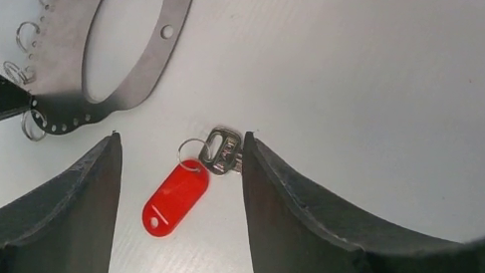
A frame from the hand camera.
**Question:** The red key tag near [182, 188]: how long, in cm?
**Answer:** 4.8 cm.

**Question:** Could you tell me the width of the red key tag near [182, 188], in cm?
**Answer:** 2.1 cm.

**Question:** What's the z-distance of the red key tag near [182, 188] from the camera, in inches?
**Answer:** 9.3 in.

